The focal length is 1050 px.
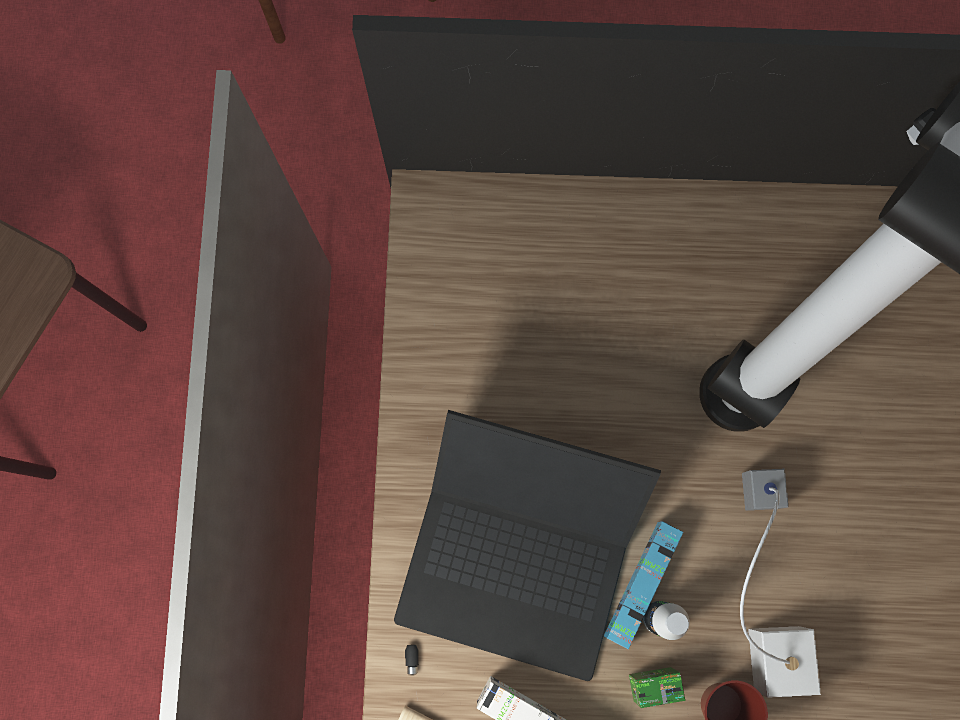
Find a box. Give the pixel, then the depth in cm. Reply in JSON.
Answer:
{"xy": [643, 584], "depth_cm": 156.7}

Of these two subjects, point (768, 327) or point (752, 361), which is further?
point (768, 327)

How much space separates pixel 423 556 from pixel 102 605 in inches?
40.05

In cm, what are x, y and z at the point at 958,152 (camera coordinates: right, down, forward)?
(48.6, -21.1, 107.2)

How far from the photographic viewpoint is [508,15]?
2534mm

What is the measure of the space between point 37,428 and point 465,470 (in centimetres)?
124.1

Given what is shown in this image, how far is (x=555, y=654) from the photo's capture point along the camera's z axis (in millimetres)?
1582

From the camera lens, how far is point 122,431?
2.349 meters

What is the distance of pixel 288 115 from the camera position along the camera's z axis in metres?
2.487

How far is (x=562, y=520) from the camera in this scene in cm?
159.9

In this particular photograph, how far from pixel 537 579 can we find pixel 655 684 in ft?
0.752

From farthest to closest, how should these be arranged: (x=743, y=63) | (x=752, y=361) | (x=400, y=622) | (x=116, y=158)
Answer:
(x=116, y=158), (x=400, y=622), (x=752, y=361), (x=743, y=63)

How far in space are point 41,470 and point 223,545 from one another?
950 mm

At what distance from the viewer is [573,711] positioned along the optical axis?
5.177 ft

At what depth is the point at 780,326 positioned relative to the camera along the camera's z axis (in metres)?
1.394

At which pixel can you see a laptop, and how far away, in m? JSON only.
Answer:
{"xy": [522, 545], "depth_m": 1.611}

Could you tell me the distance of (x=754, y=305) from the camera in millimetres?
1693

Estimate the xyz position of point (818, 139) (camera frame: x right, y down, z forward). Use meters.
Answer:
(0.499, -0.325, 1.554)

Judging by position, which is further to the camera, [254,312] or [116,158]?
[116,158]
